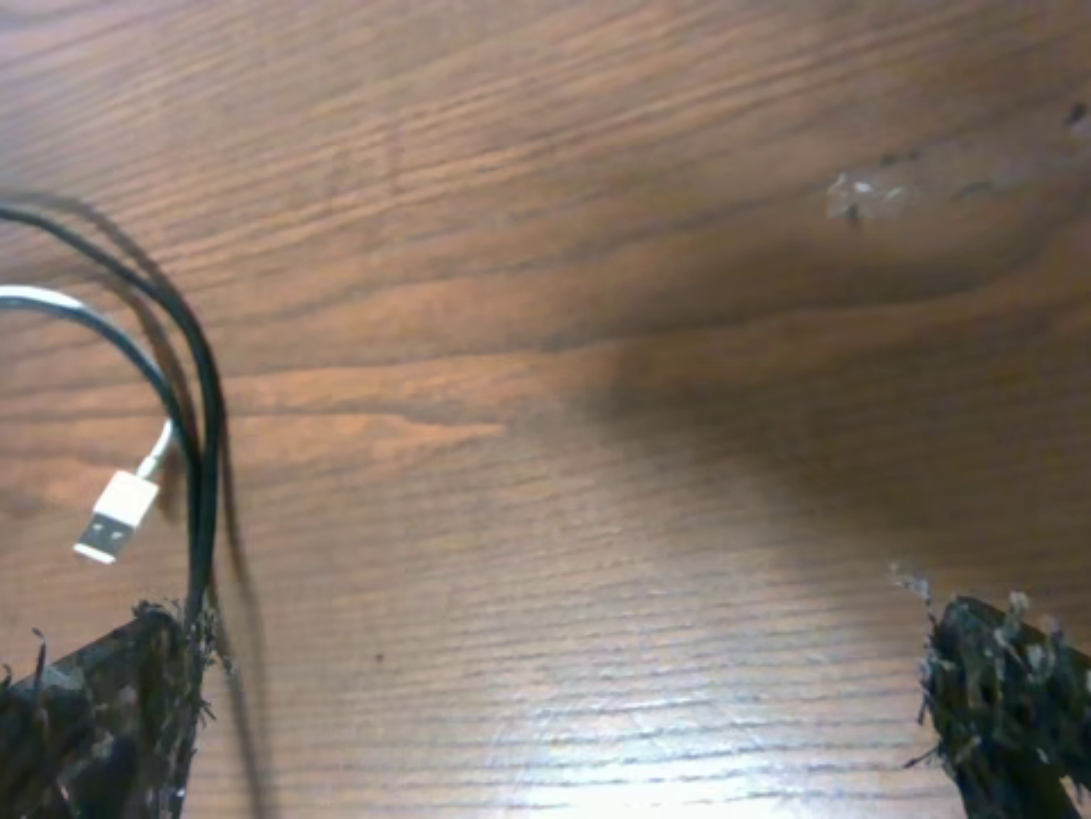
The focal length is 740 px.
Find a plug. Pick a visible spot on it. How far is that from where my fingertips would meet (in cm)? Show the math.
Where the fingertips would meet: pixel (541, 676), depth ≈ 9.5 cm
Plug: pixel (128, 497), depth ≈ 25.1 cm
Ahead = object depth - fingertip depth = 25.1 - 9.5 = 15.6 cm
Right of the fingertips ≈ -14.2 cm
Down from the fingertips ≈ -0.3 cm
Total distance = √(ahead² + right² + down²) = √(15.6² + (-14.2)² + (-0.3)²) = 21.1 cm
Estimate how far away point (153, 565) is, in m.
0.243
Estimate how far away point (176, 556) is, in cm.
24.0
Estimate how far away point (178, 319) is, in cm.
25.9
